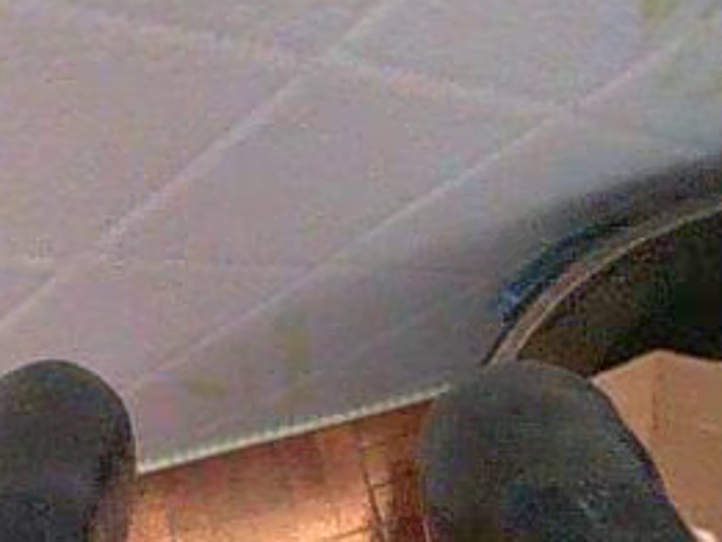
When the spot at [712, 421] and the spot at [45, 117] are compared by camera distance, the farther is the spot at [712, 421].
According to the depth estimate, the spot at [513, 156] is 375 millimetres from the camera.
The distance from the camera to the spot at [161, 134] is 290 millimetres.
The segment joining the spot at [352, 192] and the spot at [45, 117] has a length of 121 millimetres.
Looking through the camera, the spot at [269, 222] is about 361 millimetres away.
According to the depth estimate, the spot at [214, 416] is 604 millimetres from the camera.
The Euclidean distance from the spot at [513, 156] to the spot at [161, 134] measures 130 millimetres.
